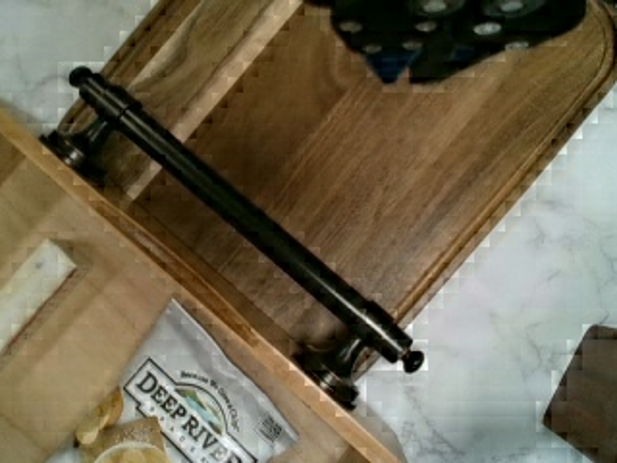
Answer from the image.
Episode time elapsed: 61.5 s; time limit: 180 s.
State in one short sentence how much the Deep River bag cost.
I can't tell the bag's price from the photo.
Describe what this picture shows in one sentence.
A dark metal bar handle is seen from above in front of a wooden board on a marble-patterned surface, with a Deep River bag lying in a light wooden compartment and part of a dark gripper at the top.
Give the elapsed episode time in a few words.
61.5 s elapsed
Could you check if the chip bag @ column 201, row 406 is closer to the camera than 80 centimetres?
yes
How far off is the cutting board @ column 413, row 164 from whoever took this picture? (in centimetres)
44.6 centimetres
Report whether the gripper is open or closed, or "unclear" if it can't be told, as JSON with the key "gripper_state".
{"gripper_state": "unclear"}
